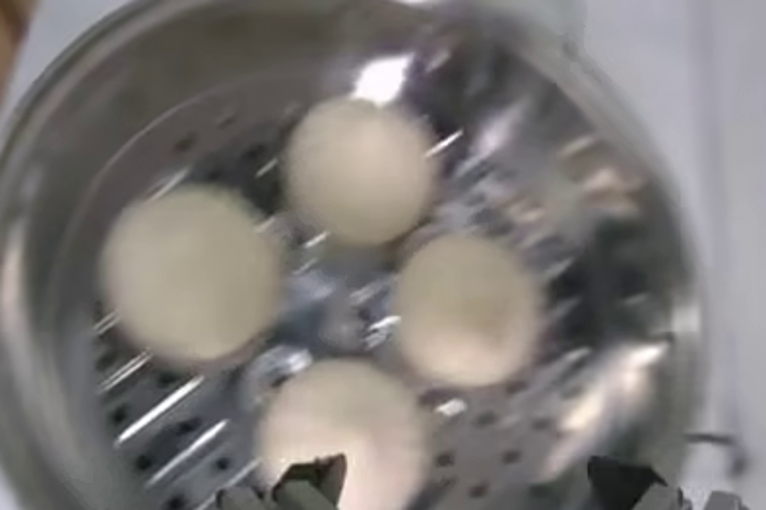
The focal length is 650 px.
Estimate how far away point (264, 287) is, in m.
0.29
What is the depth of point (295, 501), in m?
0.16
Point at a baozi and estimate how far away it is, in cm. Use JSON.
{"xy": [361, 171], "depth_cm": 31.1}
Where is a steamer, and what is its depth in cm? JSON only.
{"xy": [16, 326], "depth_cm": 23.3}
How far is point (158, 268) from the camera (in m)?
0.27
